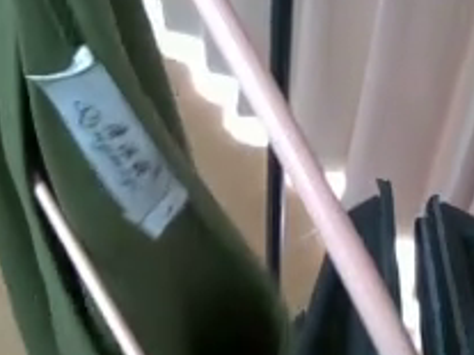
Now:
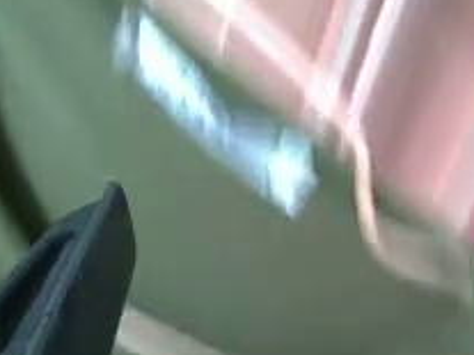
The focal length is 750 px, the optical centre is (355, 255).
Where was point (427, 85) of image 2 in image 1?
out of view
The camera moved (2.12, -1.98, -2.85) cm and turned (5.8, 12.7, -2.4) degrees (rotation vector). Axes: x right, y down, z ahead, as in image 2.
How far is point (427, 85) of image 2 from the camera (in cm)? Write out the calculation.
Same point in image 1: out of view, so can't triangulate
Estimated depth: about 79.9 cm
